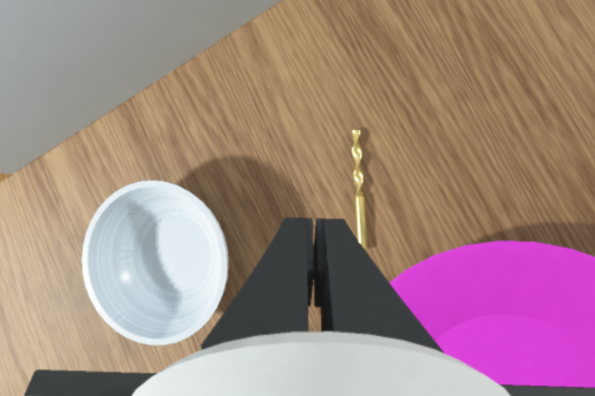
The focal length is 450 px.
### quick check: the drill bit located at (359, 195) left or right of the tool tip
right

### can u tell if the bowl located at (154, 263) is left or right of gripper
left

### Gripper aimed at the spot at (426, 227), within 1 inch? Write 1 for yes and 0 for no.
0

